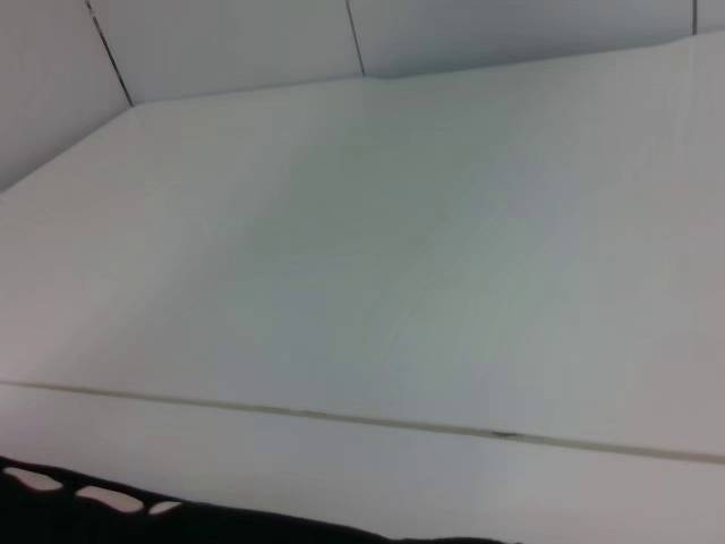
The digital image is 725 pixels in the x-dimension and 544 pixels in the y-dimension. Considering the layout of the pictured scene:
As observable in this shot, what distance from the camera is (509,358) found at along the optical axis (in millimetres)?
390

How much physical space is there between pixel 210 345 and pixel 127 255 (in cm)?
20.2

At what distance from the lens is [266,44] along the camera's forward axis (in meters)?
0.925

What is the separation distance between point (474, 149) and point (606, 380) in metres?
0.337

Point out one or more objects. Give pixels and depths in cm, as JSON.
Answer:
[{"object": "black shirt", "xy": [170, 524], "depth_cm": 34.2}]

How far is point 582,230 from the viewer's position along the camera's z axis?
48.5cm

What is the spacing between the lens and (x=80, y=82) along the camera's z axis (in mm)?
978

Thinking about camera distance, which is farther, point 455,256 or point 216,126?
point 216,126

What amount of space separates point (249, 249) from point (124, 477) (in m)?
0.241

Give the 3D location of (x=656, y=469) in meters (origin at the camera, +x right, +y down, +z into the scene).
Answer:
(0.127, 0.086, 0.306)

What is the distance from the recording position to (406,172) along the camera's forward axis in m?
0.638

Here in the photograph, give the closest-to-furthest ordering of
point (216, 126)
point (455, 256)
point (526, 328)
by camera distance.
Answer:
point (526, 328) → point (455, 256) → point (216, 126)

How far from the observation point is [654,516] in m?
0.288

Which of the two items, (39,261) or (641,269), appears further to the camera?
(39,261)

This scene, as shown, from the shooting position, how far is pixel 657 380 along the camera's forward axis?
0.350 metres

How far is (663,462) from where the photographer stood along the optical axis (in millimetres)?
308

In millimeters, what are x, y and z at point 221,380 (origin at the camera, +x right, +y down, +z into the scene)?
(-94, 67, 437)

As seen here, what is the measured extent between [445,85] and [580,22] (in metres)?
0.163
